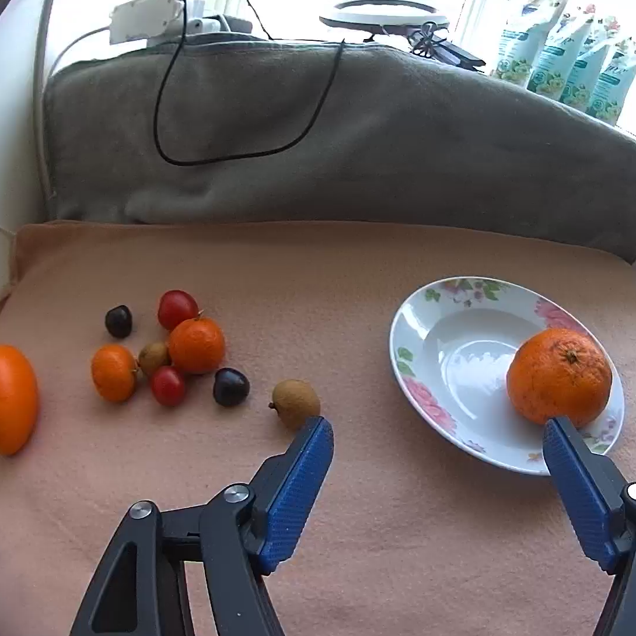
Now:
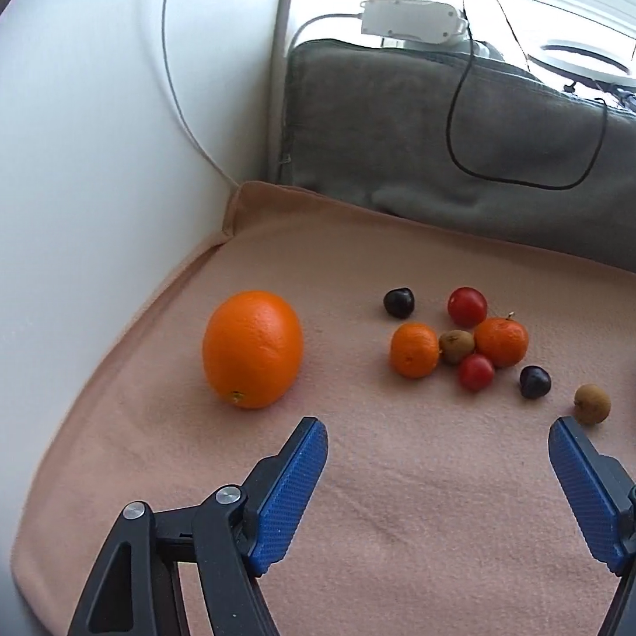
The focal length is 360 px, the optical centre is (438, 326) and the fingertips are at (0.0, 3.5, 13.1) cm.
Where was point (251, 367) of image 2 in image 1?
out of view
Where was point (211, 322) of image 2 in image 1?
out of view
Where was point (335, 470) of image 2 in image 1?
[55, 504]
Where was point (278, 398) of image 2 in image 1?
[25, 441]
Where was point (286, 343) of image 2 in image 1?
[15, 391]
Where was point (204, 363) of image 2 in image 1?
out of view
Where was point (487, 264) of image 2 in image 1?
[222, 254]
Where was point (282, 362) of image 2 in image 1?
[12, 409]
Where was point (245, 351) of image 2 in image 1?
out of view
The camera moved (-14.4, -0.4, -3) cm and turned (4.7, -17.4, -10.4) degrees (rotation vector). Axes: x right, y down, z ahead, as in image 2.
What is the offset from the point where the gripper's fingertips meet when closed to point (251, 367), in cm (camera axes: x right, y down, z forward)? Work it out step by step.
In image 1: out of view, so can't triangulate
Depth ≈ 17.5 cm
Right of the camera ≈ -10.1 cm
Down from the camera ≈ 2.2 cm
From the fingertips = (right, down, depth) - fingertips = (-10.1, 2.2, 17.5) - (0.0, 3.5, 13.1) = (-10.1, -1.3, 4.4) cm
Would the fingertips close on that exact spot? no
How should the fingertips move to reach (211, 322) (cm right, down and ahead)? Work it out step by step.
In image 1: out of view, so can't triangulate
Depth ≈ 18.0 cm
Right of the camera ≈ -13.3 cm
Down from the camera ≈ -0.2 cm
From the fingertips = (right, down, depth) - fingertips = (-13.3, -0.2, 18.0) - (0.0, 3.5, 13.1) = (-13.3, -3.7, 4.9) cm
Would the fingertips close on that exact spot? no
